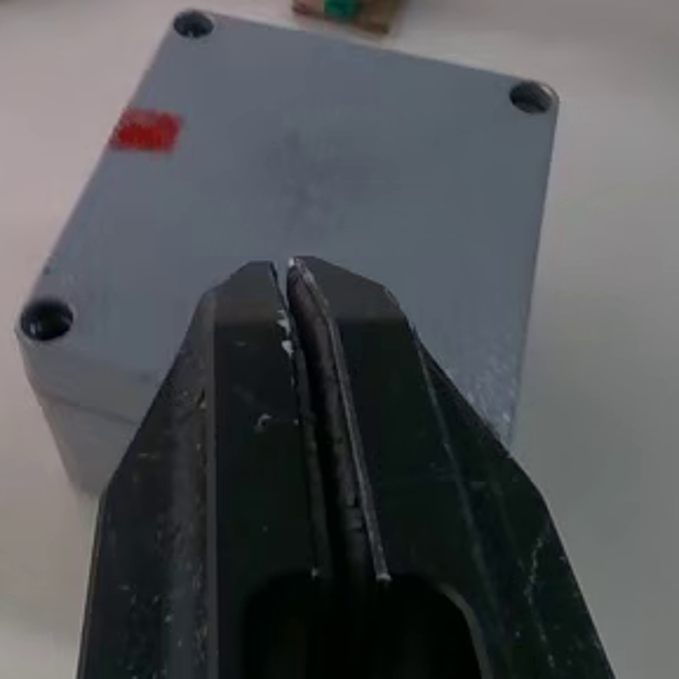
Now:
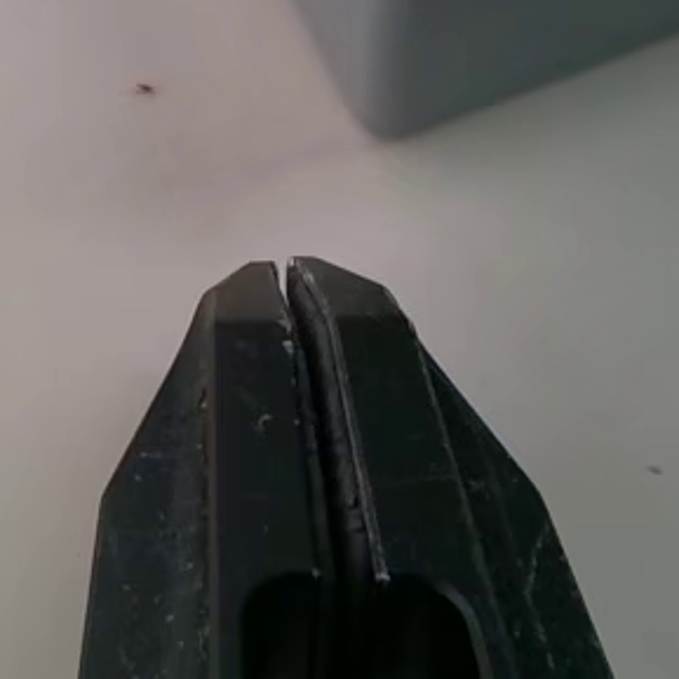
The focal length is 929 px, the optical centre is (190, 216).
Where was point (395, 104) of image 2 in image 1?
hidden
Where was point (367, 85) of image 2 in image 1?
hidden
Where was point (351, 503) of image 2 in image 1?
on the gripper
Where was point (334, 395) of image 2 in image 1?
on the gripper
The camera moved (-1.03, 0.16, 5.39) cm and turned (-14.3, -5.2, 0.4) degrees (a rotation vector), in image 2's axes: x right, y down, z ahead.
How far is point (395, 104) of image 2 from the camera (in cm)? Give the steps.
Match in image 1: hidden, so can't triangulate
Depth ≈ 13.4 cm
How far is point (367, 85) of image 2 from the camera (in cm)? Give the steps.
Match in image 1: hidden, so can't triangulate
Depth ≈ 13.2 cm
